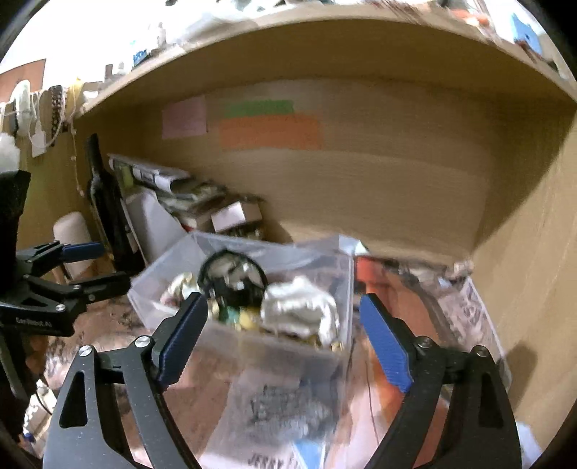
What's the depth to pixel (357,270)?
About 39.1 cm.
